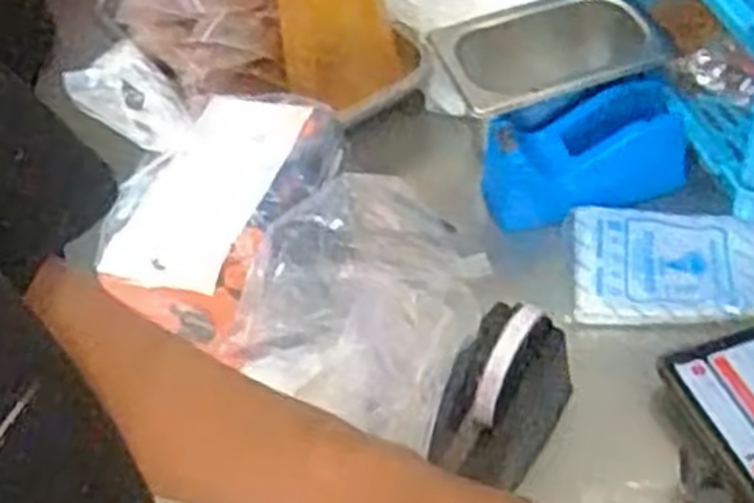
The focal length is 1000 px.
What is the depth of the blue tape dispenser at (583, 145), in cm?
77.5
